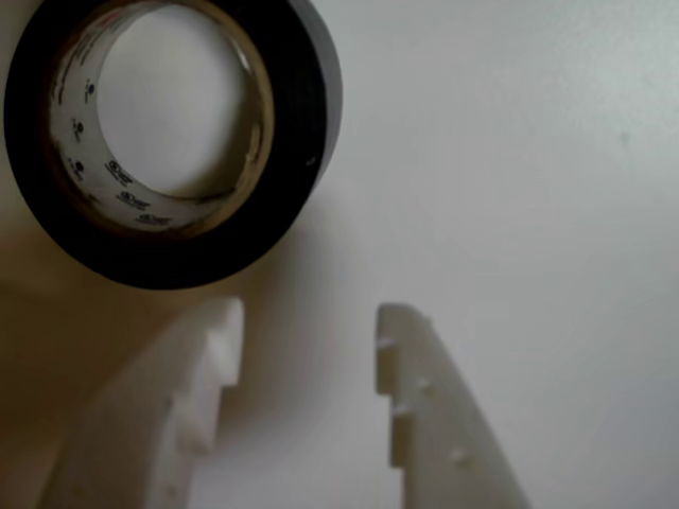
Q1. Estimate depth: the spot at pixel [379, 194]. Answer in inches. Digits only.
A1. 4.8

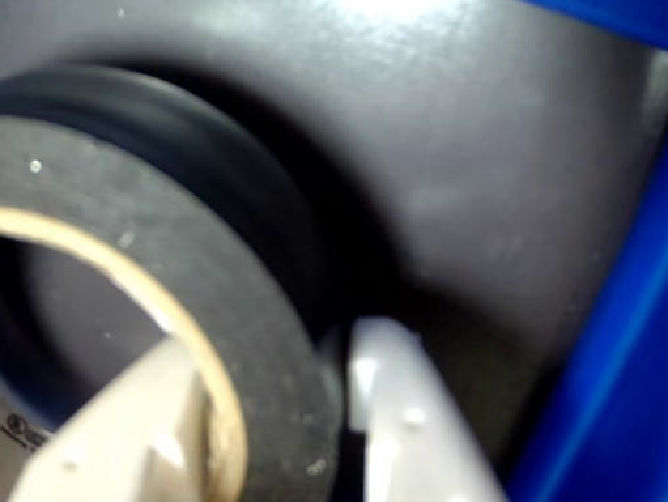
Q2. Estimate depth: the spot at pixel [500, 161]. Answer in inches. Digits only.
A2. 4.3

